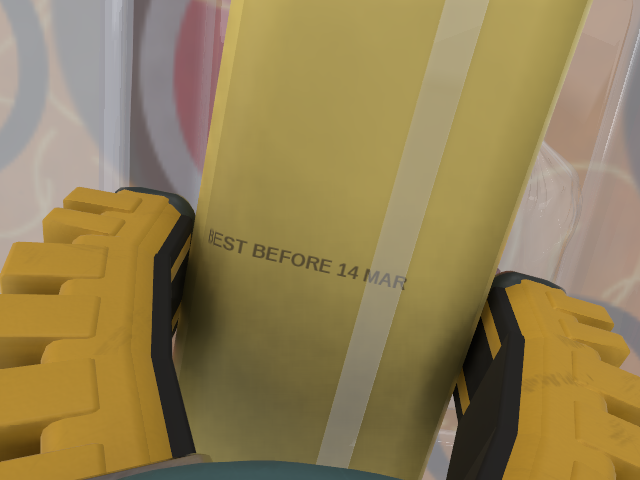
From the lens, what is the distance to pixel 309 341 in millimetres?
107

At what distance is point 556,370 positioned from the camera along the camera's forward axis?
0.09 meters

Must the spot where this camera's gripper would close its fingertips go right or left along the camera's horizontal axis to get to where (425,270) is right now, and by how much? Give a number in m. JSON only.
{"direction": "right", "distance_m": 0.018}

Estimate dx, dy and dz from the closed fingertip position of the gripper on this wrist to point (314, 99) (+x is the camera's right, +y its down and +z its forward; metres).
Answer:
(-0.003, -0.041, -0.025)

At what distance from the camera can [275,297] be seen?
0.10 metres

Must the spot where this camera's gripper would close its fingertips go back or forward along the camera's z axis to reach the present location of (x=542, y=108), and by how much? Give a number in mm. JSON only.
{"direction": "back", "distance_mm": 23}

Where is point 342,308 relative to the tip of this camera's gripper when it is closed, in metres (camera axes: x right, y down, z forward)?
(0.002, -0.002, -0.013)

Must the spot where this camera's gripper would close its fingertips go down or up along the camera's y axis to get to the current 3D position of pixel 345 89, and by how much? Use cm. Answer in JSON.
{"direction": "up", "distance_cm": 4.2}

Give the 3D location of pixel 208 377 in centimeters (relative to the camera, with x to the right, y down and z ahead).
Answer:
(-2.4, 2.9, 11.0)

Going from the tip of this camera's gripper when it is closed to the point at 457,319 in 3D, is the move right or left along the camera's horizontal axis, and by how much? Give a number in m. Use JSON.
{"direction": "right", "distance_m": 0.026}

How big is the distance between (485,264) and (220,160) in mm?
56

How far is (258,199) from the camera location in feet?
0.32

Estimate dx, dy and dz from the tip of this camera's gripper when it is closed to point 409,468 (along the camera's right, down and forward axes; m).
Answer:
(0.018, 0.036, 0.000)

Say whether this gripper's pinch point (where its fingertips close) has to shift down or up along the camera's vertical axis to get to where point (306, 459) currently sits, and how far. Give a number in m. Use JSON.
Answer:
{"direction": "down", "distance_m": 0.033}

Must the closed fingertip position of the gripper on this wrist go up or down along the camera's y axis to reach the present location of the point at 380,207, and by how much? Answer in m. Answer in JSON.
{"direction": "up", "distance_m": 0.022}

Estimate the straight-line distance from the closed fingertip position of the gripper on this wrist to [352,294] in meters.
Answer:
0.01

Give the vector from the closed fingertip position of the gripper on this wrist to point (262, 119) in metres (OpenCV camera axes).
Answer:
(-0.013, -0.037, -0.023)

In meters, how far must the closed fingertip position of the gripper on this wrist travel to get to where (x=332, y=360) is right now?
0.01

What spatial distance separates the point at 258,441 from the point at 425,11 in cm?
9.3
